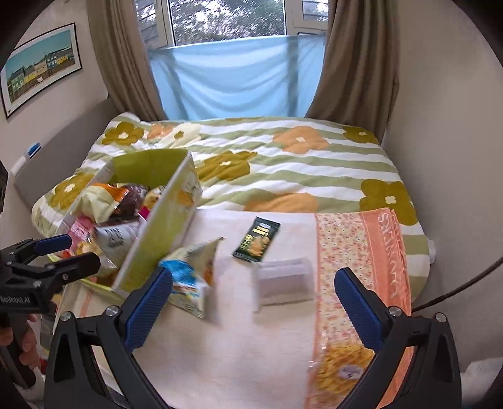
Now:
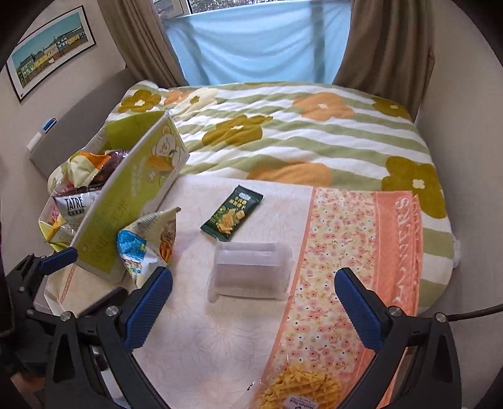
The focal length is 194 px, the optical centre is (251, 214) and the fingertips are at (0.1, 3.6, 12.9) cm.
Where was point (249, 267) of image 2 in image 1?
[286, 278]
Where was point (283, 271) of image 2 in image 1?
[311, 277]
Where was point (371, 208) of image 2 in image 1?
[360, 224]
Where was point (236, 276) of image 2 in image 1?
[276, 286]
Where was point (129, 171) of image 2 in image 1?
[166, 205]
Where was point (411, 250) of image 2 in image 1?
[396, 248]
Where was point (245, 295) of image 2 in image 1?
[286, 300]
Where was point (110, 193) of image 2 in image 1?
[153, 226]
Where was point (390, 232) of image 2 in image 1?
[377, 239]
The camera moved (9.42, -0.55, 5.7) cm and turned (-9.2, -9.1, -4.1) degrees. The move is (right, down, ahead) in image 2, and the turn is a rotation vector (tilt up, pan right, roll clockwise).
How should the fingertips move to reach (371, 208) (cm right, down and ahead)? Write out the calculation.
Match in image 1: (360, 224)
Lens distortion: too large to triangulate
Depth by eye: about 25.8 cm
Right of the camera: about 18.5 cm
Down from the camera: about -0.9 cm
Offset = (right, down, depth) - fingertips = (18.5, -0.9, 25.8) - (0.1, 3.6, 12.9) = (18.4, -4.5, 12.9) cm
Is that point where the fingertips would close? no
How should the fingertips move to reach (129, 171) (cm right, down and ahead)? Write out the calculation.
Match in image 1: (166, 205)
Lens distortion: too large to triangulate
Depth by eye: about 23.8 cm
Right of the camera: about -17.9 cm
Down from the camera: about -6.3 cm
Offset = (right, down, depth) - fingertips = (-17.9, -6.3, 23.8) - (0.1, 3.6, 12.9) = (-18.0, -9.9, 10.9) cm
Is that point where the fingertips would close? no
